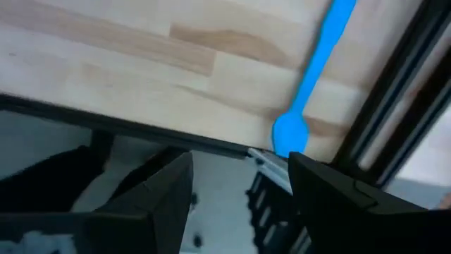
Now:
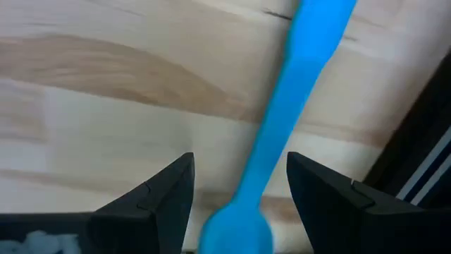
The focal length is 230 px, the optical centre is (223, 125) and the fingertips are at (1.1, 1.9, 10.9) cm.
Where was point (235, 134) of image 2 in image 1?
[290, 77]
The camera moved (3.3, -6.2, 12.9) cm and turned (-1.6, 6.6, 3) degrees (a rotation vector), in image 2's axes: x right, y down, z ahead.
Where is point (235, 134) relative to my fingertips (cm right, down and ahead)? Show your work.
In image 1: (290, 77)
Lens distortion: small
With the camera's turn undone = (290, 77) rotated by (1.6, -6.6, -3) degrees = (260, 69)
Shift in y = 69 − 134 = -65 px
Pixels from centre = 69 − 125 = -56 px
Depth = (focal length × move down − pixels from centre × move ahead) ÷ shift = (230 × (-6.2) − (-56) × 12.9) ÷ (-65) = (-1426 − (-722.4)) ÷ (-65) = -703.6 ÷ (-65) = 10.8 cm
Right of the camera = (x − centre x) × depth ÷ focal length = (235 − 223) × 10.8 ÷ 230 = 0.6 cm
Down from the camera = (y − centre y) × depth ÷ focal length = (134 − 125) × 10.8 ÷ 230 = 0.4 cm
Offset = (right, down, depth) − fingertips = (0.6, 0.4, 10.8) − (1.1, 1.9, 10.9) = (-0.5, -1.5, -0.1) cm
Between the fingers? maybe
